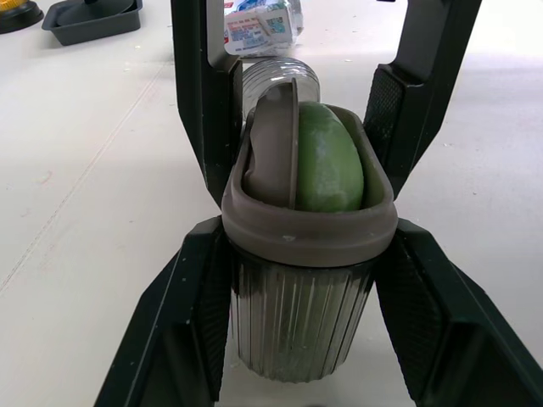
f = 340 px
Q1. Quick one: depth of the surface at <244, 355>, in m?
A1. ~0.106 m

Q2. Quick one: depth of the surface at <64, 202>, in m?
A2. ~0.208 m

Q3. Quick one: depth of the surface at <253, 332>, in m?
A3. ~0.094 m

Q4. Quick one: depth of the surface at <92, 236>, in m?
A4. ~0.187 m

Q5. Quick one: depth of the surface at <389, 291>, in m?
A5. ~0.077 m

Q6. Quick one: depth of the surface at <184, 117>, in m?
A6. ~0.083 m

